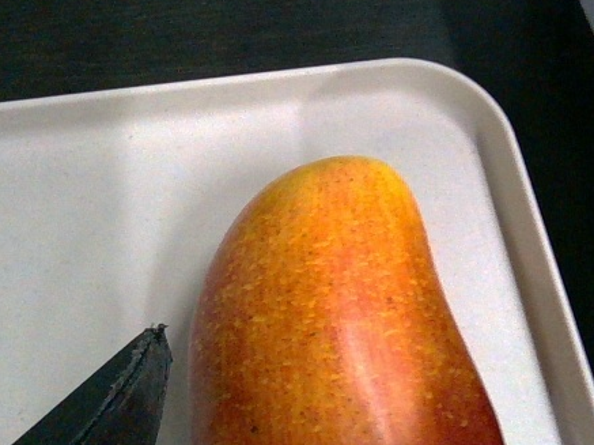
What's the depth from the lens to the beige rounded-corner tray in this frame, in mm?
Around 165 millimeters.
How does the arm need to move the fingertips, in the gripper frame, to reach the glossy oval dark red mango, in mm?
Left 7 millimeters; down 6 millimeters; back 5 millimeters.
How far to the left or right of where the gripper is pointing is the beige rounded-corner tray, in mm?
Left 102 millimeters.
